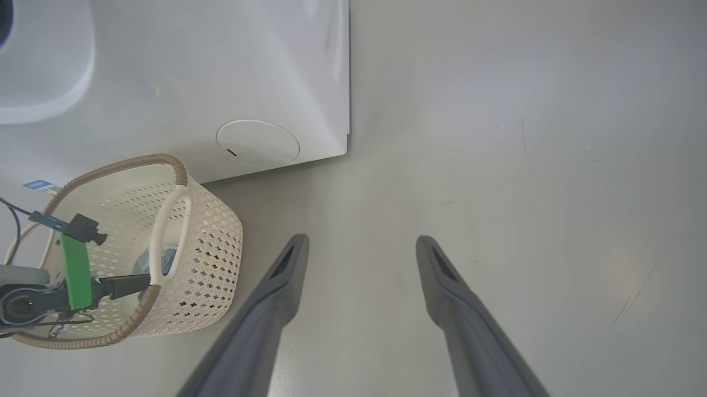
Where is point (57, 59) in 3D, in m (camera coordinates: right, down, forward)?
(-0.285, -0.129, 0.243)

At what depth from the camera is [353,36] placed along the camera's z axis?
1.634ft

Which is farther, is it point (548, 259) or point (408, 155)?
point (408, 155)

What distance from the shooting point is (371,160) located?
38.1 centimetres

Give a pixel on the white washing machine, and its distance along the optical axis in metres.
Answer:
[221, 66], 0.244 metres

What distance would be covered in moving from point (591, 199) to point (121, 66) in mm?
478

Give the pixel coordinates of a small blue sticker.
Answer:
[37,185]

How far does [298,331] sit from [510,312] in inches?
9.16

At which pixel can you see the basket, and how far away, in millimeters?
(216,248), 323 millimeters

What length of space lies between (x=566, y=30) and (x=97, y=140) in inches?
25.26

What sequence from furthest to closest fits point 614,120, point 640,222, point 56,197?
point 56,197, point 614,120, point 640,222

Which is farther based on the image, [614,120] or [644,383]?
[614,120]

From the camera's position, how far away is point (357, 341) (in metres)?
0.29

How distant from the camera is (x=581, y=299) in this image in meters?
0.25

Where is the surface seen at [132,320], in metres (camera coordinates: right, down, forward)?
(-0.190, 0.110, 0.224)

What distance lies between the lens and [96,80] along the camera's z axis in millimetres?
249

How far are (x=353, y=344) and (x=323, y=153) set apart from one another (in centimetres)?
24.0

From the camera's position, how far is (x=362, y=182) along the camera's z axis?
37.1 cm

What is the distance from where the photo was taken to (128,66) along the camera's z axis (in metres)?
0.24

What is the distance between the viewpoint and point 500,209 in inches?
11.89
